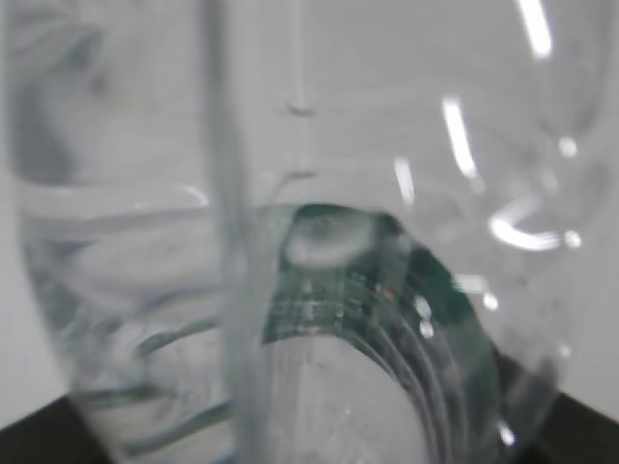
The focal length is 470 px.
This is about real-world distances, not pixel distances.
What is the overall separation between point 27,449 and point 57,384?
12.66 inches

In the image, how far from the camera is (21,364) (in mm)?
299

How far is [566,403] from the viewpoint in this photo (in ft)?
0.243

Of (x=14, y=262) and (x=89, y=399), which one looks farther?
(x=14, y=262)

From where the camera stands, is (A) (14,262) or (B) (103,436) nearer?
(B) (103,436)

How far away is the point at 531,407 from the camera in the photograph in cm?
7.3

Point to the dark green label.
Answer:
[387,289]

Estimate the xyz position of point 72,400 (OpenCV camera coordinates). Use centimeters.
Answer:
(-3.8, 2.9, 7.5)

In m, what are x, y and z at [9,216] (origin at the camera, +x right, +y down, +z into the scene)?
(-0.179, 0.001, 0.284)

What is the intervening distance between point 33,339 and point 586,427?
13.08 inches

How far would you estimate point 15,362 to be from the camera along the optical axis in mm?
293

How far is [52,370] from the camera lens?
0.330 metres

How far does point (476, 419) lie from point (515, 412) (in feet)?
0.043

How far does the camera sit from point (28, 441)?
6.4cm

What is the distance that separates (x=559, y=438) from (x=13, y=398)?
12.71 inches

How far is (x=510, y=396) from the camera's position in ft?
0.249

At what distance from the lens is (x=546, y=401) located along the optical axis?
0.246ft
